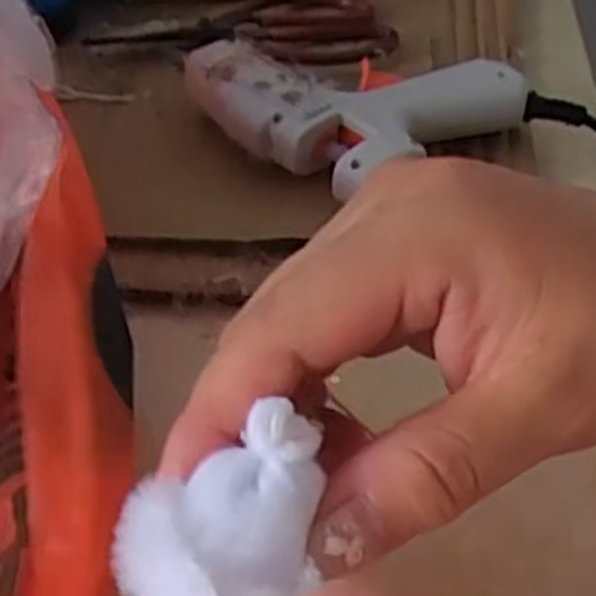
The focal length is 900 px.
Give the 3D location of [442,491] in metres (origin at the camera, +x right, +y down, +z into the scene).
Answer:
(0.026, 0.035, 0.158)

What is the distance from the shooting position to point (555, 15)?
1.674 ft

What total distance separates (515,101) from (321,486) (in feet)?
0.902

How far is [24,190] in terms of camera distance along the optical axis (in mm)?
258

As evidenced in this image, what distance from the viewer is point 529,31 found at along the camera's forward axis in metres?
0.488

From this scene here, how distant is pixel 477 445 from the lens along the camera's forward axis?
15.9cm

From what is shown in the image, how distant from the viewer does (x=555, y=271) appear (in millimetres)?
164

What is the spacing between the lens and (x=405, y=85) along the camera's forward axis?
380 millimetres

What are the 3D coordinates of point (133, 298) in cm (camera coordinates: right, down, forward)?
(-5.9, 0.1, 33.3)

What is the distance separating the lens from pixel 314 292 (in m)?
0.166

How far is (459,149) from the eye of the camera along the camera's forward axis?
38.5 cm

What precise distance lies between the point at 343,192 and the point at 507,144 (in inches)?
3.74

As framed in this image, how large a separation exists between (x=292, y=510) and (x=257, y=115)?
0.229 meters

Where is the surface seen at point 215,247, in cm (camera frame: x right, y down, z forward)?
(-3.0, -1.8, 34.2)

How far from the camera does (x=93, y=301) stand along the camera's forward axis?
245mm
